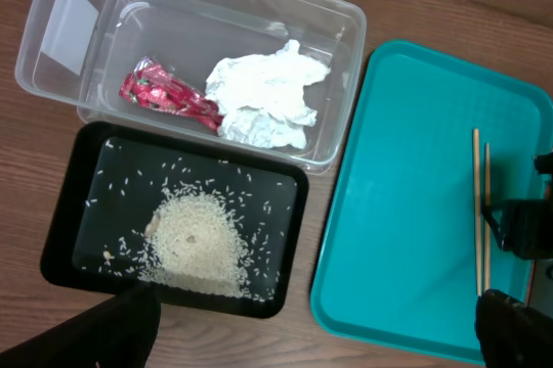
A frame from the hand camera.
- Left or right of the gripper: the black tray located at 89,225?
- Left.
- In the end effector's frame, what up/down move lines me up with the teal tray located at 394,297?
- Down: 0.269 m.
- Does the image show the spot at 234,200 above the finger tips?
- Yes.
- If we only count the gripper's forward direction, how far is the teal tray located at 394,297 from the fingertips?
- About 0.272 m.
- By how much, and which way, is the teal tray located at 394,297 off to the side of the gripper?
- Right: 0.104 m.
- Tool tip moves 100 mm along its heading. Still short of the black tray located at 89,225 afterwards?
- Yes.
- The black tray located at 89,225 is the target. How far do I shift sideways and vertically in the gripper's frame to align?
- Left: 0.278 m and down: 0.147 m.
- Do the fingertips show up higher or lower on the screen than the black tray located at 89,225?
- Lower.
